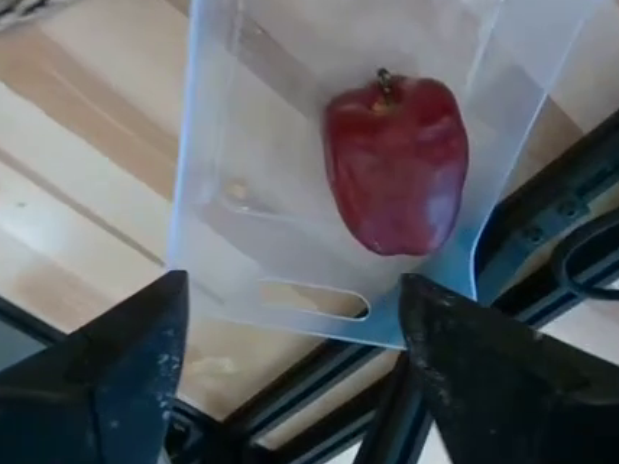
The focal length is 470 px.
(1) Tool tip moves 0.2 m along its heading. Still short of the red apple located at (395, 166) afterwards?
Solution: No
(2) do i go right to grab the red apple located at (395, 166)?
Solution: Yes
